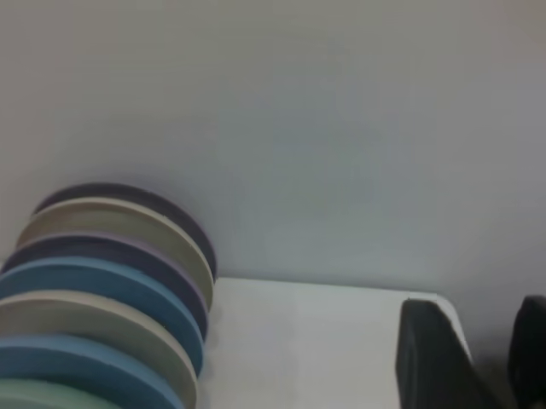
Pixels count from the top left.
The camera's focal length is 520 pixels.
The z-distance from the camera to the spot at (461, 219) is 585 millimeters.
How much farther the spot at (270, 299) is than the spot at (416, 345) from the camera: 554 millimeters.
The depth gap between the spot at (525, 198) and the farther spot at (537, 286) is 95 millimeters.
The distance from the camera to the spot at (285, 213) exceeds that to the spot at (30, 312) by 212 millimeters.
distance from the spot at (461, 219) to the spot at (270, 299) is roughly 248 millimeters
